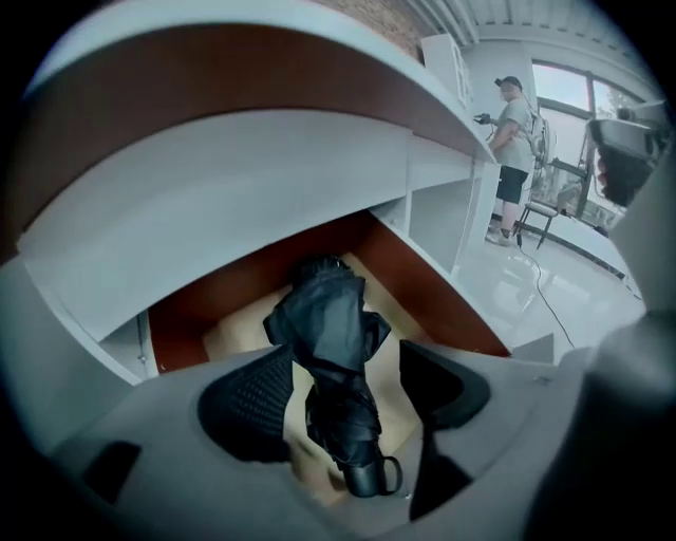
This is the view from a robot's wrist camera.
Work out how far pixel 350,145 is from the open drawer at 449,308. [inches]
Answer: In the real scene, pixel 350,145 and the open drawer at 449,308 are separated by 8.2 inches, point to point.
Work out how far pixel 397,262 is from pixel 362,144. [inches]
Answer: In the real scene, pixel 397,262 and pixel 362,144 are separated by 6.3 inches, point to point.
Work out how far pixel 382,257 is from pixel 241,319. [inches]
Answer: In the real scene, pixel 382,257 and pixel 241,319 are separated by 9.2 inches, point to point.
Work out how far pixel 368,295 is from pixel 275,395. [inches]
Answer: In the real scene, pixel 368,295 and pixel 275,395 are separated by 8.6 inches, point to point.
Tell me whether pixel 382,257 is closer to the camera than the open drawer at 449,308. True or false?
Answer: false
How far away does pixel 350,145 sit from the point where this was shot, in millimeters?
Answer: The distance between the lens and pixel 350,145 is 103 millimeters.
